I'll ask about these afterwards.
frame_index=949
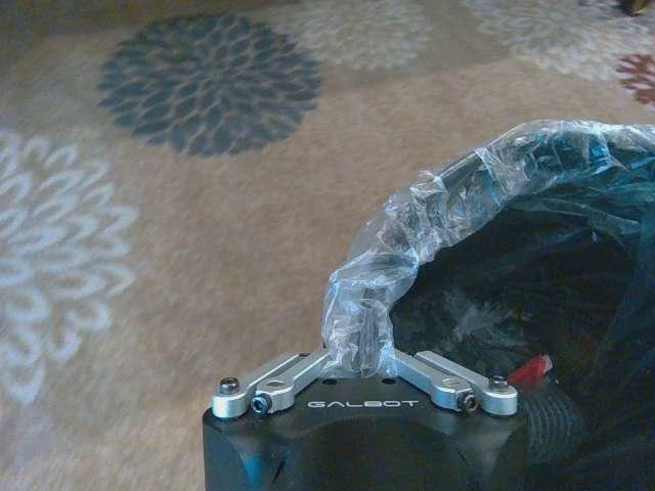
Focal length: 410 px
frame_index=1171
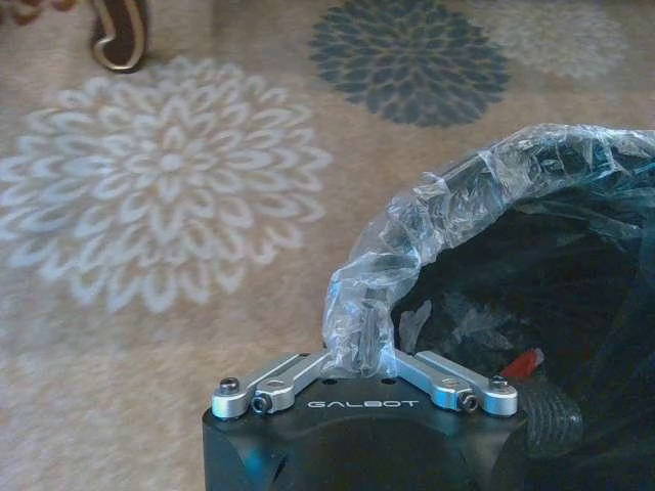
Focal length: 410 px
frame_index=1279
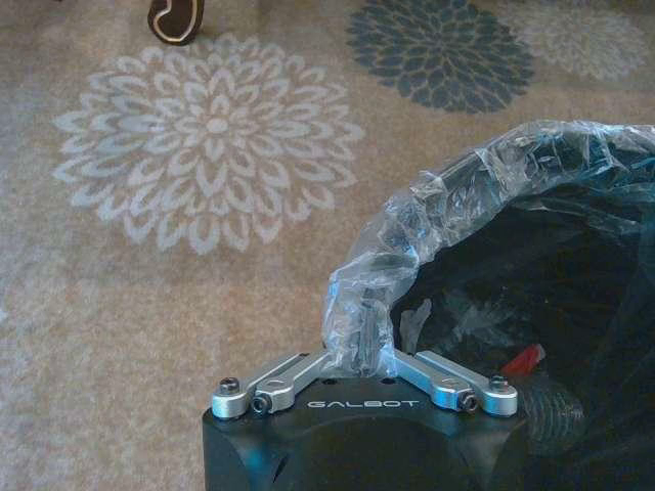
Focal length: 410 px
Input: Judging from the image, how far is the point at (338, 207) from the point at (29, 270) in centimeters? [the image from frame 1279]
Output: ~39.6 cm
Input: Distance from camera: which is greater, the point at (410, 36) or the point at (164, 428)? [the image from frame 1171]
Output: the point at (410, 36)
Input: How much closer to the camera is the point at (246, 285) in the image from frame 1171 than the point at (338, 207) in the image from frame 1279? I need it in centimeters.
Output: 8.0 cm
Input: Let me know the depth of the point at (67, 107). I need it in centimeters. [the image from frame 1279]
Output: ~60.6 cm
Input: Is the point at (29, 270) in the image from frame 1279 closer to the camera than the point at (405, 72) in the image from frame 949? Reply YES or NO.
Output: YES
